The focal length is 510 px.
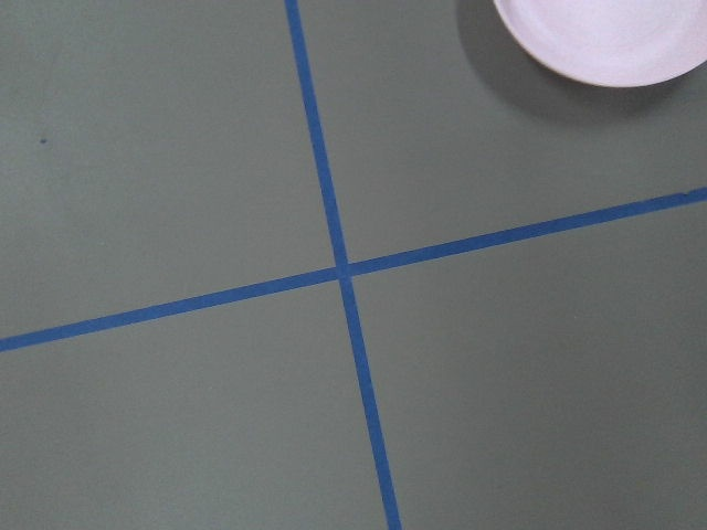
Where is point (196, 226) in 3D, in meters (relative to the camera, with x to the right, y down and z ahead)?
(-0.124, -0.032, 0.403)

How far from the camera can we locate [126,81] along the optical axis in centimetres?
41.0

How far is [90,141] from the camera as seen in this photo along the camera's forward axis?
409 mm

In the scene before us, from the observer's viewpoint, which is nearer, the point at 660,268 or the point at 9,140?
the point at 660,268

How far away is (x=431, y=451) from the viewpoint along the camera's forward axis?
0.388 meters

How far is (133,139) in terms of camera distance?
408mm

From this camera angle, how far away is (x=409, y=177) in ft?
1.299

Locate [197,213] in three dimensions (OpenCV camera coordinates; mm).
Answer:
(-123, -42, 403)

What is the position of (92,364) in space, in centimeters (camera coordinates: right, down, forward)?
(-20.5, 7.7, 40.2)

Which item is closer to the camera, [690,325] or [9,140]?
[690,325]

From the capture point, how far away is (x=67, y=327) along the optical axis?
1.328 ft

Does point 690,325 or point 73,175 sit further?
point 73,175

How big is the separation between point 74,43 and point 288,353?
305 mm

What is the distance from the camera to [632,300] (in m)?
0.384

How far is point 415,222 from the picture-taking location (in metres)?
0.394

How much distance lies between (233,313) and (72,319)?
129mm

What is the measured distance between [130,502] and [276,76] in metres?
0.352

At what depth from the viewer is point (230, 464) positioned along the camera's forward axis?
39.5cm

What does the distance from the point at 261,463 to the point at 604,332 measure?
0.278 meters

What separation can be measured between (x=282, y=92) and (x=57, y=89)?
0.183 m

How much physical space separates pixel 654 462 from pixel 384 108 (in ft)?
1.098
